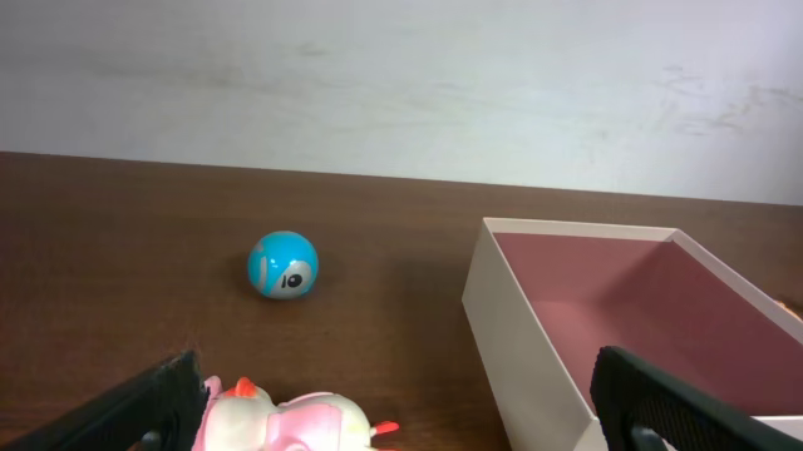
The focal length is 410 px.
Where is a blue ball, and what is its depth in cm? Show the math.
Position in the image: (282, 266)
Endpoints: (247, 264), (318, 264)
Size in pixels = 318 − 247 = 71 px
Actual size ≈ 5.8 cm
Depth = focal length × actual size / size in pixels = 410 × 5.8 / 71 = 33.5 cm
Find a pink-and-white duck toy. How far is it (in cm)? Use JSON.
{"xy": [295, 420], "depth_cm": 21.1}
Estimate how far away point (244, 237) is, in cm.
43.9
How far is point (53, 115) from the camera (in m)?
0.53
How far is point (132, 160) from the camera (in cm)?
56.4
